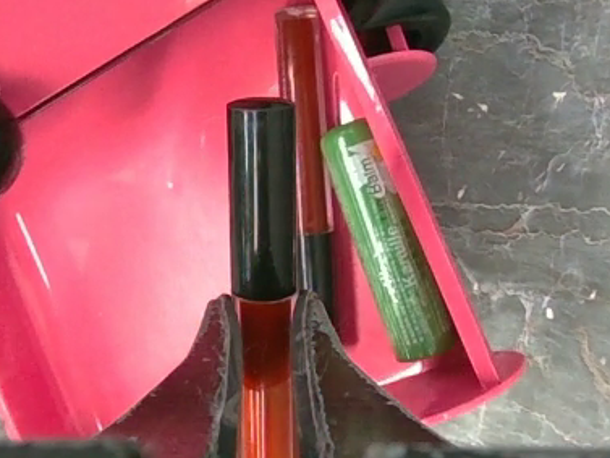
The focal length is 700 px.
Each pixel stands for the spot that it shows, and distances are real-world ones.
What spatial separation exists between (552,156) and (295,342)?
0.550 feet

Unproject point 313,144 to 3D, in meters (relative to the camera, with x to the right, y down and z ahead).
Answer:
(0.002, -0.025, 0.206)

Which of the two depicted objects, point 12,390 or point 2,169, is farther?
point 12,390

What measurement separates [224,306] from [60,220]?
14.6 cm

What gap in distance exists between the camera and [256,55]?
21.6 centimetres

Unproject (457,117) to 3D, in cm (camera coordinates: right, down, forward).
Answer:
(5.7, -4.2, 26.5)

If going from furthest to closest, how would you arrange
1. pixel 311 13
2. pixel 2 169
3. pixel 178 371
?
pixel 311 13
pixel 2 169
pixel 178 371

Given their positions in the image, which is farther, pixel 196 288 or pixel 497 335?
pixel 497 335

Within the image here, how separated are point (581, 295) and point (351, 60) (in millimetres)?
129

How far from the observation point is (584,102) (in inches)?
9.66

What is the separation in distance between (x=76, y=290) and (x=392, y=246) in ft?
0.42

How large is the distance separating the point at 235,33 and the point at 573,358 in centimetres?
16.0

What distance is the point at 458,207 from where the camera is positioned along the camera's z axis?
265mm

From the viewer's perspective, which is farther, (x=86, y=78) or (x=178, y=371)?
(x=86, y=78)

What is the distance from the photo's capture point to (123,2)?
0.494 feet

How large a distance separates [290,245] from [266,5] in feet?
0.31

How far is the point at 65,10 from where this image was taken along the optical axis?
0.482 ft

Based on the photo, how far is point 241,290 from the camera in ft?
0.46

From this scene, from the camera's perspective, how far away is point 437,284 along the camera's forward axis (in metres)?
0.19

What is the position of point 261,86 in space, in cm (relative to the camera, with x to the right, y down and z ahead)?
(-1.4, -4.4, 21.8)

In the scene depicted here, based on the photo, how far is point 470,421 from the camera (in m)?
0.26

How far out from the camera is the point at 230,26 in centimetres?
21.5

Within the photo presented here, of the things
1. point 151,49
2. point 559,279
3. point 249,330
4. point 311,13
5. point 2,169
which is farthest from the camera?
point 559,279
